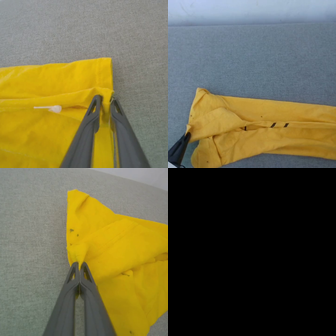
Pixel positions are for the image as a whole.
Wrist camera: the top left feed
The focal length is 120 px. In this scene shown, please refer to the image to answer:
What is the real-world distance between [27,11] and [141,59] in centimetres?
24.1

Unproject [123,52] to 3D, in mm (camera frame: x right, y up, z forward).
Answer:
(51, 42, 145)

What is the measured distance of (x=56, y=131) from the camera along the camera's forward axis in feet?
0.438

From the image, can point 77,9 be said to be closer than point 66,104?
No

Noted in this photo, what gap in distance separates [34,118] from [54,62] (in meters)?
0.077

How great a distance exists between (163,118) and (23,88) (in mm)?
166

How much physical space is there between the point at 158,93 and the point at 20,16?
0.282 metres

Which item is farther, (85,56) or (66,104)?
(85,56)

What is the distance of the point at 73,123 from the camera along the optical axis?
130mm

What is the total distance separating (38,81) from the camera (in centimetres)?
14.8

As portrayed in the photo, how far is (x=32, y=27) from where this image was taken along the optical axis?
0.707 ft

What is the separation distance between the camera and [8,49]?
21.1 centimetres

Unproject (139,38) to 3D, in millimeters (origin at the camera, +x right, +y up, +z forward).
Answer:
(74, 61, 145)

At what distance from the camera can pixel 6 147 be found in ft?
0.473

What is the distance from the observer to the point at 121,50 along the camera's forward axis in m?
0.146

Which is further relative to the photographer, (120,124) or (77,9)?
(77,9)

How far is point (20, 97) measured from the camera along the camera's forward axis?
153 millimetres

